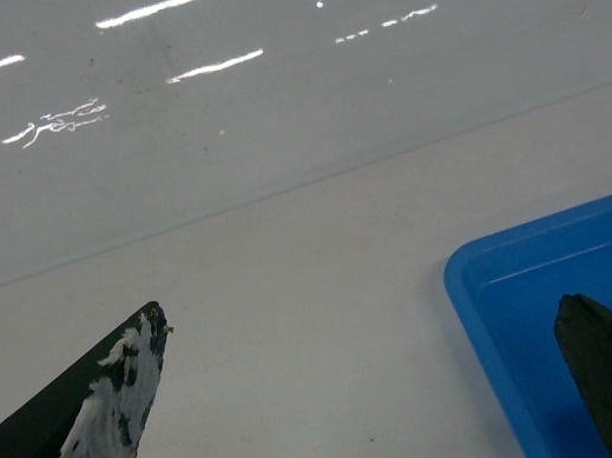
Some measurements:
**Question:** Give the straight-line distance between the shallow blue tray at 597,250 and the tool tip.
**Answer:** 33.7 cm

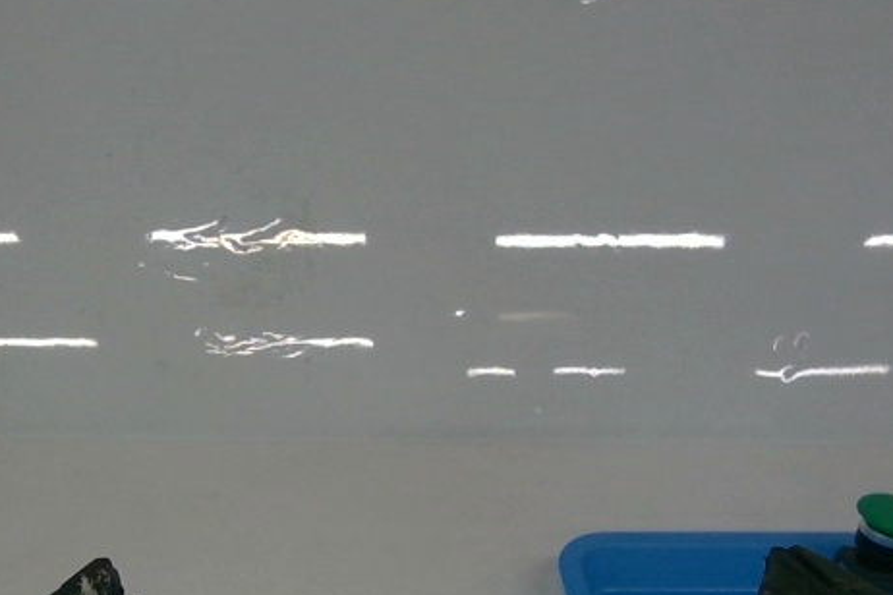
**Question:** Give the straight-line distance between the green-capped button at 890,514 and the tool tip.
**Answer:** 43.7 cm

